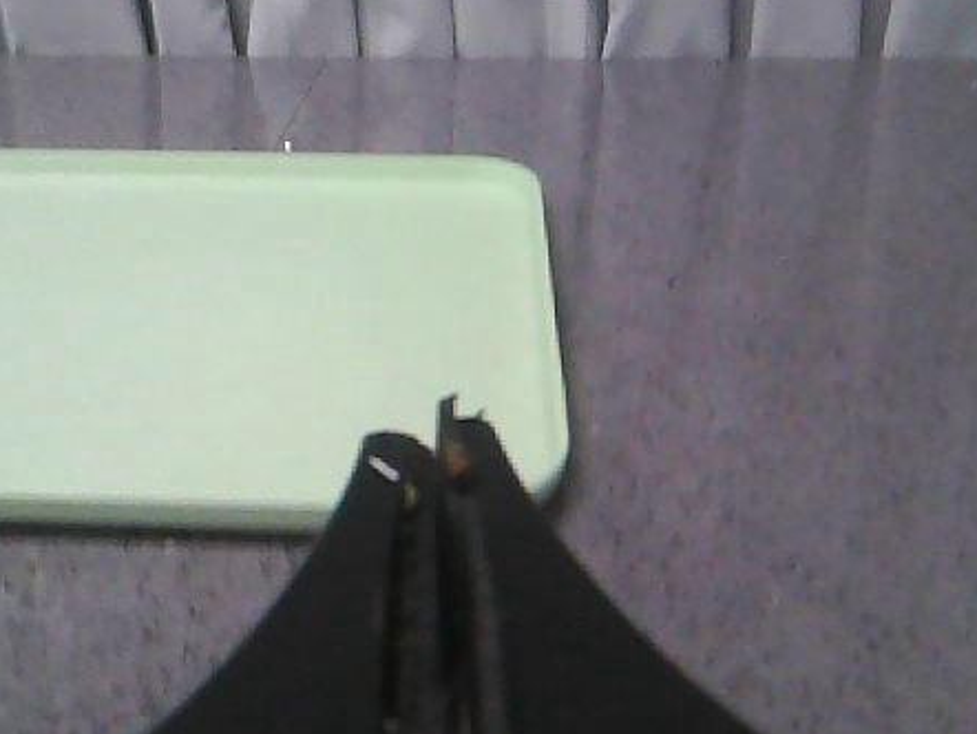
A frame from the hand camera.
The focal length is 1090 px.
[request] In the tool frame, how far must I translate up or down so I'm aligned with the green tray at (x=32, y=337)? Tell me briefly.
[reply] You'd move 10.6 cm down.
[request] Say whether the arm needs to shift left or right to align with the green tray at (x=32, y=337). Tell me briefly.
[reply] Easy: left.
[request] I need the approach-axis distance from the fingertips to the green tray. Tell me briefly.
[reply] 24.8 cm.
